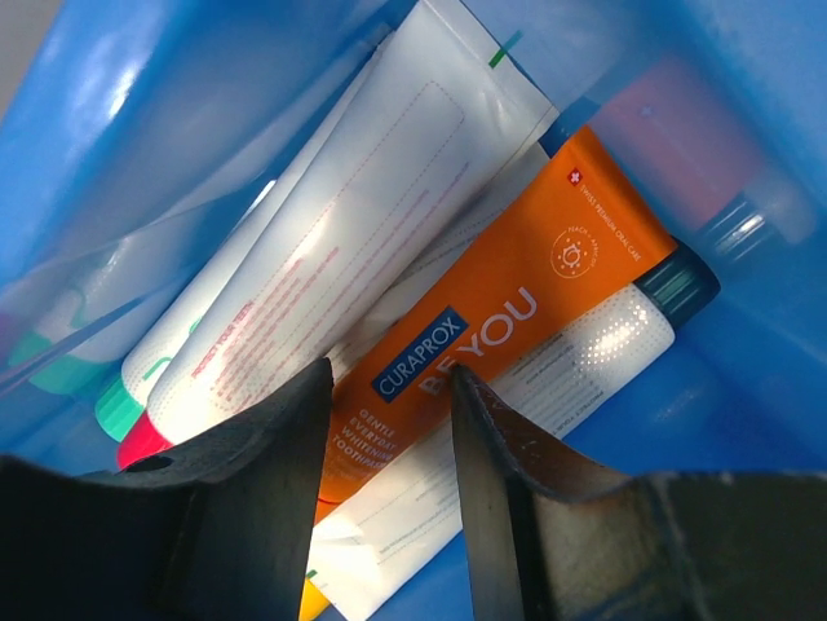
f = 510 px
lateral correction for the orange tube near <517, 337> = right 36 millimetres
forward gap from the jaw tips along the gripper's pointing direction to the orange tube near <517, 337> = 5 millimetres
